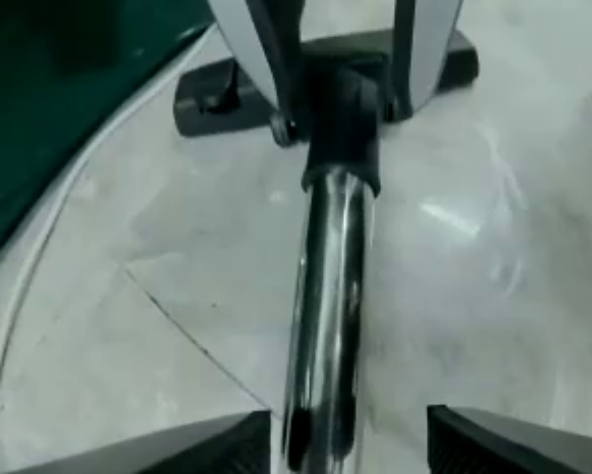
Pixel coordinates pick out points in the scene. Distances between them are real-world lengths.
Question: Estimate the distance that separates the spot at pixel (x=149, y=363) and the spot at pixel (x=387, y=161).
Answer: 204 mm

Question: Compute the depth of the spot at pixel (x=387, y=161) in camera coordinates.
Answer: 207 mm

Question: I need to know which is nearer the camera, the spot at pixel (x=157, y=23) or the spot at pixel (x=149, y=363).
Answer: the spot at pixel (x=149, y=363)

Question: How big is the depth gap between the spot at pixel (x=354, y=133) and the spot at pixel (x=361, y=363)?
Answer: 32 mm

Question: Estimate the distance between the camera and the spot at pixel (x=336, y=336).
Answer: 116 mm

Question: Are the camera and the spot at pixel (x=289, y=100) less than 200 mm apart? Answer yes or no.
Answer: yes

Question: Please estimate how far the spot at pixel (x=361, y=363) lies from the spot at pixel (x=157, y=23).
Answer: 352 mm

